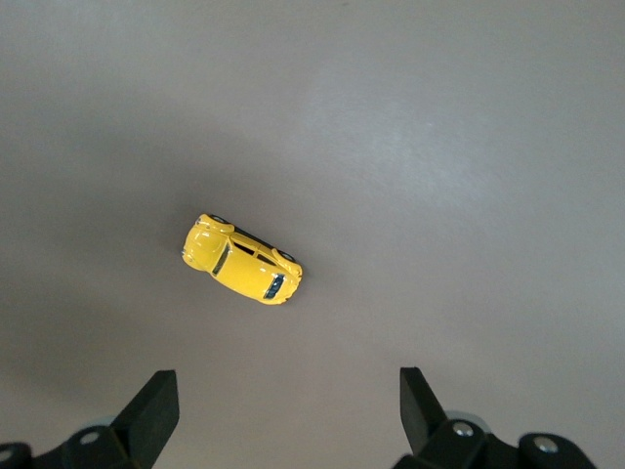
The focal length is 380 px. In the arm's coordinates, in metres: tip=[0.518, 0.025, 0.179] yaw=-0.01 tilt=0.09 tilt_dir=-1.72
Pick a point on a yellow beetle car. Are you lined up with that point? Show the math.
Yellow beetle car: pixel (246, 264)
Where the gripper would land: (303, 261)
Error right in the picture ≈ -0.043 m
Error up in the picture ≈ 0.010 m
Picture right, in the arm's axes = (cos(yaw), sin(yaw)) = (cos(-0.01), sin(-0.01)) = (1.000, -0.010)
Picture up, in the arm's axes = (-sin(yaw), cos(yaw)) = (0.010, 1.000)
Move = error right × picture right + error up × picture up = -0.043 × (1.000, -0.010) + 0.010 × (0.010, 1.000) = (-0.043, 0.010) m
Target = tip + move = (0.518, 0.025) + (-0.043, 0.010) = (0.475, 0.035) m
Distance to move = √((-0.043)² + 0.010²) = 0.044 m
Lined up (within 0.02 m)? 0.044 ≥ 0.02, so no
